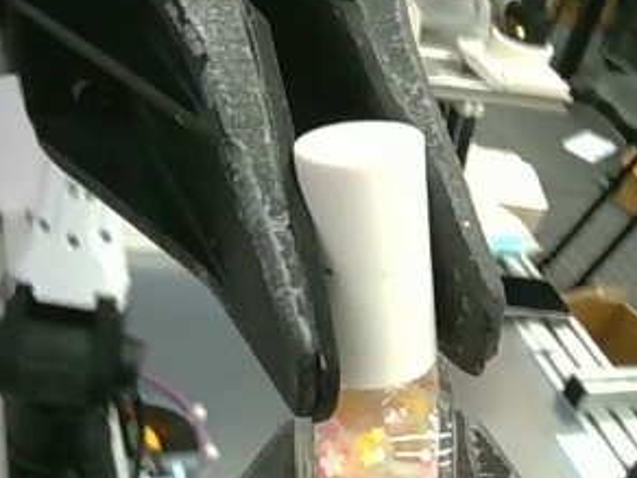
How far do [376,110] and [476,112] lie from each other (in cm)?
134.2

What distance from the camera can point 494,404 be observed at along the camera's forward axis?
0.764 m

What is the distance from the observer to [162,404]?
670 mm

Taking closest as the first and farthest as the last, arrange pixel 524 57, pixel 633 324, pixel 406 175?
pixel 406 175 → pixel 524 57 → pixel 633 324

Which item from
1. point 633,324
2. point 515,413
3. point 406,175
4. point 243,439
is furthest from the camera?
point 633,324

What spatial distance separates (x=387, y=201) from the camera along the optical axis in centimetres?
10.2

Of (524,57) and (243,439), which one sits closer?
(243,439)

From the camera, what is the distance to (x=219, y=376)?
0.715 meters

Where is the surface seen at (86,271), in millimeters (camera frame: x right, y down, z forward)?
(-135, 20, 514)

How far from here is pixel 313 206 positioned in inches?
4.12

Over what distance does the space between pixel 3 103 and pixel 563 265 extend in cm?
211.6

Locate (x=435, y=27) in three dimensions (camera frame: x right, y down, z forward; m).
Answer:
(0.192, -0.341, 1.416)

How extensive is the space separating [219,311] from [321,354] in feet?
2.268

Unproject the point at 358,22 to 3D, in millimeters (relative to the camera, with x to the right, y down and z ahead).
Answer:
(5, -27, 112)

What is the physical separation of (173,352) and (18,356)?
0.229 m

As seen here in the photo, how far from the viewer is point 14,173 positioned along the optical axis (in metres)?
0.820

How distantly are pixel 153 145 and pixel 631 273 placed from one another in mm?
2796

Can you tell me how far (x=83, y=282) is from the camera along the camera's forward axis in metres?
0.513

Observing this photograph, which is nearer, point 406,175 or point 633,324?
point 406,175

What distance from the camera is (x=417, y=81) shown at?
115 millimetres

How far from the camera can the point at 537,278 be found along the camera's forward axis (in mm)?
947

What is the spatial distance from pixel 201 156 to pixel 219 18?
1.9 centimetres

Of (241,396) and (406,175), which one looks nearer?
(406,175)
